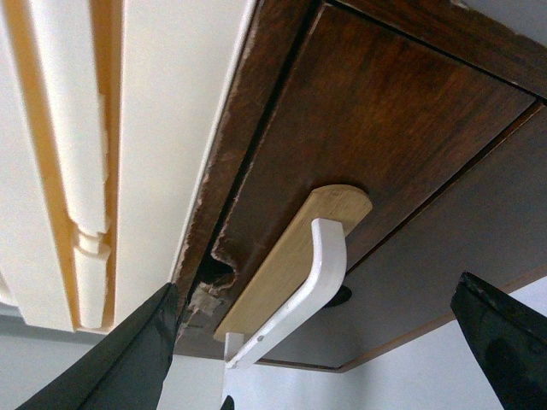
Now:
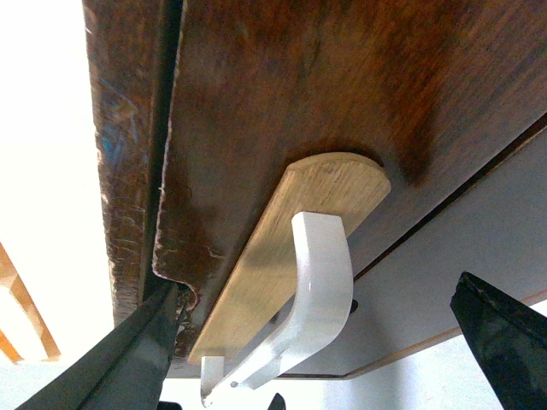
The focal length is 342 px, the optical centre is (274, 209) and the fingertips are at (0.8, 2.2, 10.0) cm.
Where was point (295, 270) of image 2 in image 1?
[311, 254]
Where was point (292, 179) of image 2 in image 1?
[314, 198]
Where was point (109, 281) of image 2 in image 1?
[178, 259]
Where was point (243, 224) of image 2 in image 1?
[279, 223]
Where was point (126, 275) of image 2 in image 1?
[192, 255]
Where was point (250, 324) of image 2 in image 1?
[271, 302]
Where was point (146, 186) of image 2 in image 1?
[226, 196]
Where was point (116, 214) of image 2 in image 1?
[201, 212]
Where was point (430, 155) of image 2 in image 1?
[395, 189]
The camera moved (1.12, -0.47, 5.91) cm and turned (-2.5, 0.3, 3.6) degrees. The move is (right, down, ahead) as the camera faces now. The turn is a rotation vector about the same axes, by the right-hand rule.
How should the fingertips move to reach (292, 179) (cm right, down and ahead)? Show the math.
Match in image 1: (314, 198)
Lens distortion: small
With the camera's turn undone = (314, 198) rotated by (2.5, -0.3, -3.6) degrees = (311, 181)
Disparity in x = 311 - 292 = 19 px
Pixels from centre = 311 - 274 = 37 px
Depth = (focal length * move right - pixels from centre * move ahead) / disparity = (342 * 1.12 - 37 * 5.91) / 19 = (383.04 - 218.67) / 19 = 164.37 / 19 = 8.7 cm
Right of the camera = (x - centre x) * depth / focal length = (292 - 274) * 8.7 / 342 = 0.5 cm
Down from the camera = (y - centre y) * depth / focal length = (179 - 209) * 8.7 / 342 = -0.8 cm
From the fingertips = (right, down, depth) - fingertips = (0.5, -0.8, 8.7) - (0.8, 2.2, 10.0) = (-0.3, -3.0, -1.3) cm
Between the fingers? no
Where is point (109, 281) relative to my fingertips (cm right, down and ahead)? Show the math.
Match in image 1: (178, 259)
Lens distortion: small
With the camera's turn undone = (178, 259) rotated by (2.5, -0.3, -3.6) degrees = (179, 250)
Disparity in x = 179 - 109 = 70 px
Pixels from centre = 179 - 274 = -95 px
Depth = (focal length * move right - pixels from centre * move ahead) / disparity = (342 * 1.12 - (-95) * 5.91) / 70 = (383.04 - (-561.45)) / 70 = 944.49 / 70 = 13.5 cm
Right of the camera = (x - centre x) * depth / focal length = (109 - 274) * 13.5 / 342 = -6.5 cm
Down from the camera = (y - centre y) * depth / focal length = (281 - 209) * 13.5 / 342 = 2.8 cm
From the fingertips = (right, down, depth) - fingertips = (-6.5, 2.8, 13.5) - (0.8, 2.2, 10.0) = (-7.3, 0.6, 3.5) cm
Between the fingers? no
